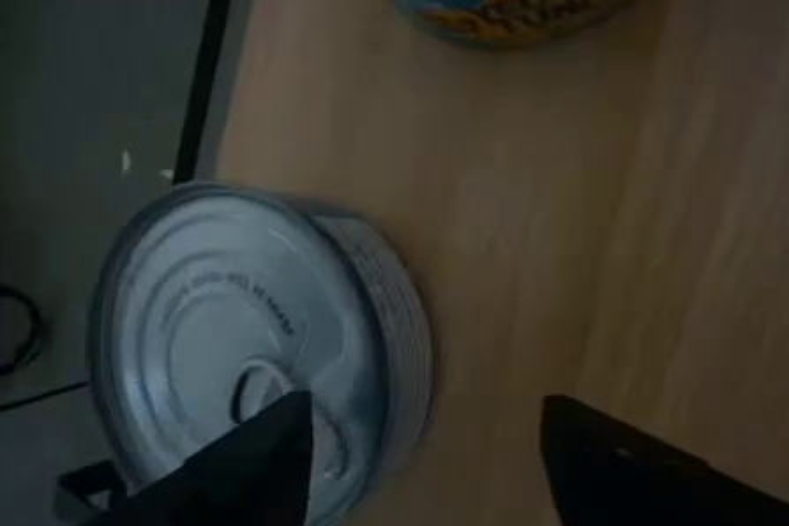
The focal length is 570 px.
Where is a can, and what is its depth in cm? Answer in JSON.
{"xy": [258, 306], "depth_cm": 12.0}
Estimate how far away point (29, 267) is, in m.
1.882
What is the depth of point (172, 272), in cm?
13.0
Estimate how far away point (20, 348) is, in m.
1.936
